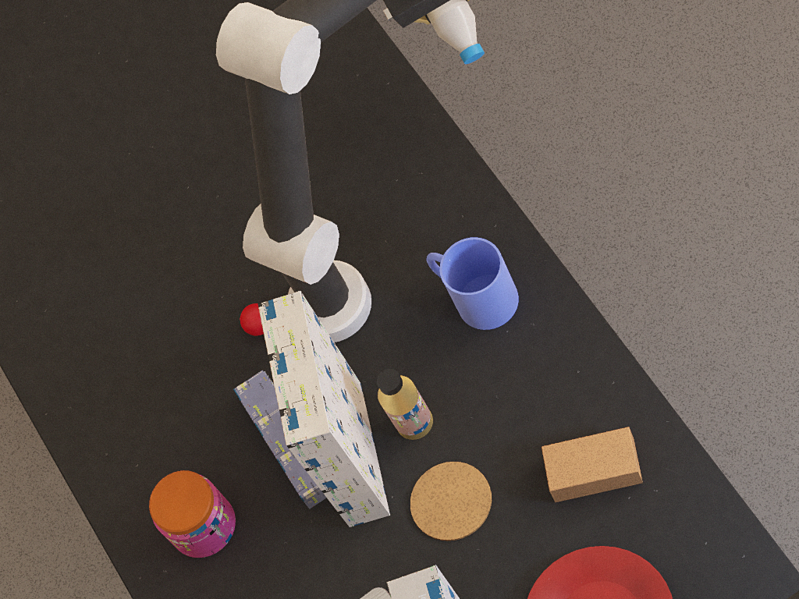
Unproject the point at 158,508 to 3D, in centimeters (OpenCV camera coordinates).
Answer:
(-30.2, 26.1, 274.3)

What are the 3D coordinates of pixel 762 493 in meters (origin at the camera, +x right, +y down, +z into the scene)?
(0.585, 0.312, 3.532)

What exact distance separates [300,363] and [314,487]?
0.255 m

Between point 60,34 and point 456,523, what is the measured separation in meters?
1.007

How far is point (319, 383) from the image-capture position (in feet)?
8.373

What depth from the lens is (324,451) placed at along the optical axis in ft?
8.413

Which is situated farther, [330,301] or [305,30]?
[330,301]

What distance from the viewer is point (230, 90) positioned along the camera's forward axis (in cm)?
310.9

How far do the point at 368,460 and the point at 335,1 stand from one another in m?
0.581

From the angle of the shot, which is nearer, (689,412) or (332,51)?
(332,51)

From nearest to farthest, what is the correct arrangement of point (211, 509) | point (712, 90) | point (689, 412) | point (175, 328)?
1. point (211, 509)
2. point (175, 328)
3. point (689, 412)
4. point (712, 90)

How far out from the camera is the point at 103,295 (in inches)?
118.60

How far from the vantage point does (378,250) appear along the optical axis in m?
2.937

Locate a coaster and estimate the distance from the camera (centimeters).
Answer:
[450, 501], 275.1 centimeters

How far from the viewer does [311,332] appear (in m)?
2.601

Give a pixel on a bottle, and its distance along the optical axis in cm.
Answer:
(403, 405), 271.6 cm

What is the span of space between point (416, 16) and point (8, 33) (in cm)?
76.9

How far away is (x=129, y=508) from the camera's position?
2.861m

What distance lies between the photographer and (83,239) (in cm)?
306.1
